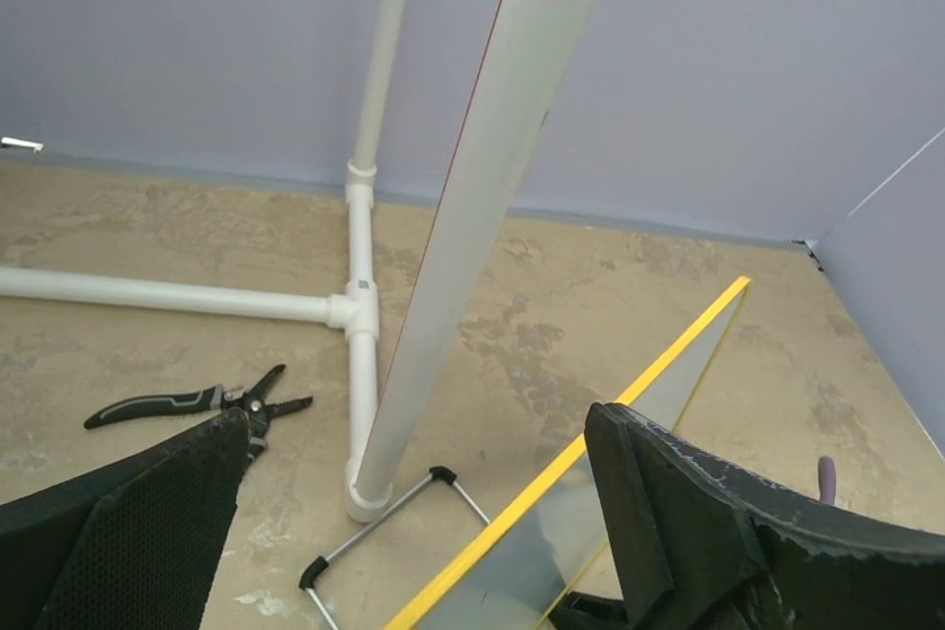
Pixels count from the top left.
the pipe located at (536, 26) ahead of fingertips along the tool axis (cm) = 8
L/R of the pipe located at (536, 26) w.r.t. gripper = right
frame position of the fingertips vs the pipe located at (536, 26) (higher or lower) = lower
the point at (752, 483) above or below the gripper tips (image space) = below
